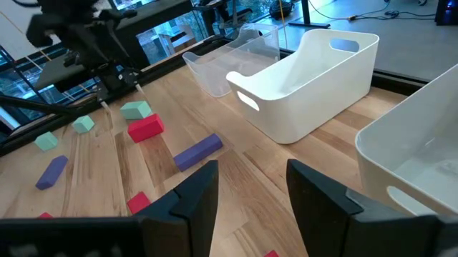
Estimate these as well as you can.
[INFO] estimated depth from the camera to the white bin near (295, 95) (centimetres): 27
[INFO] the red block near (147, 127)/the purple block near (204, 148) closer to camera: purple block
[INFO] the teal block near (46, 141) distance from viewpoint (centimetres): 54
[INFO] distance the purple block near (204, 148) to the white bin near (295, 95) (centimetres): 16
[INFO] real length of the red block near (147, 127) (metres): 0.06
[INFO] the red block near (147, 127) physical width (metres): 0.04
